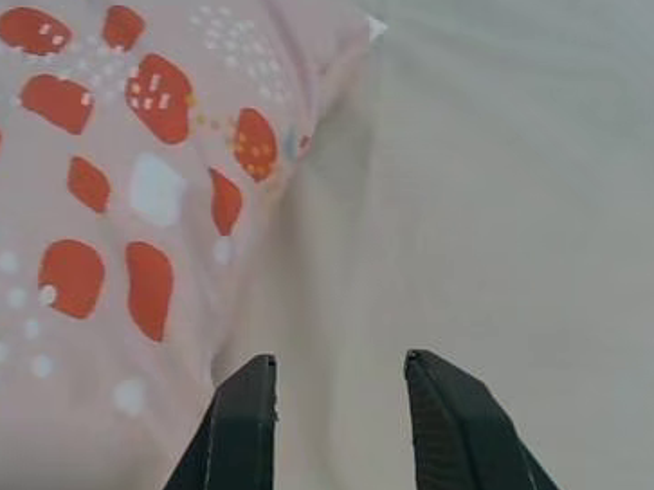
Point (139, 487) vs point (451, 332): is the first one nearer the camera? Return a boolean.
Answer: True
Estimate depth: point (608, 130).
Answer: Roughly 46.7 cm.
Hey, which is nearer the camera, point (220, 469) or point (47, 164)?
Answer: Point (220, 469).
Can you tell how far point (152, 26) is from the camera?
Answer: Roughly 33.2 cm.
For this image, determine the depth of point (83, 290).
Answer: Roughly 22.2 cm.
